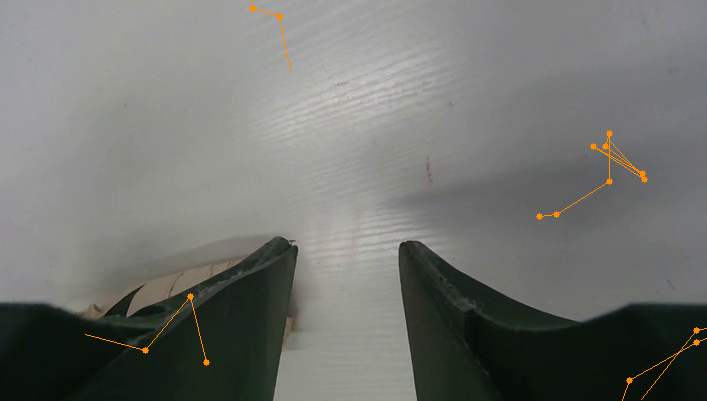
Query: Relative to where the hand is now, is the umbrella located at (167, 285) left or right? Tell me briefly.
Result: It's left for the umbrella located at (167, 285).
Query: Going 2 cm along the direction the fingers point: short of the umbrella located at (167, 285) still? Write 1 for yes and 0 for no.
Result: 1
